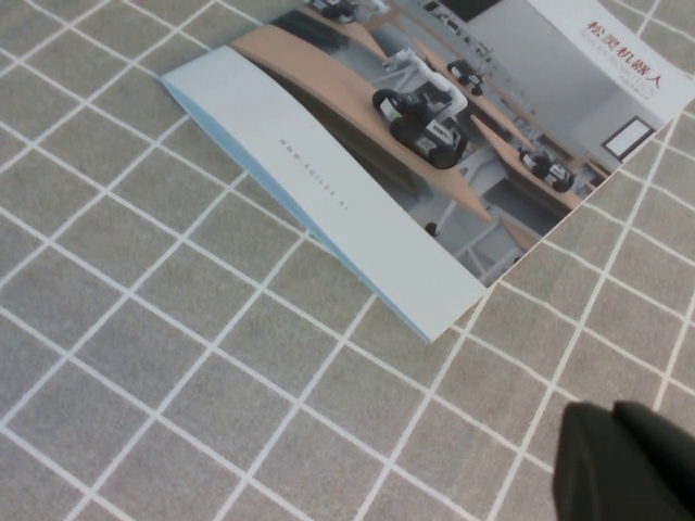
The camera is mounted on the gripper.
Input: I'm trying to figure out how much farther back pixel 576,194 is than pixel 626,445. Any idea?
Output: ~29.1 cm.
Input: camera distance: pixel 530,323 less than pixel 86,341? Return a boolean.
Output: False
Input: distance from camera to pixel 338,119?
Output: ~37.7 cm.
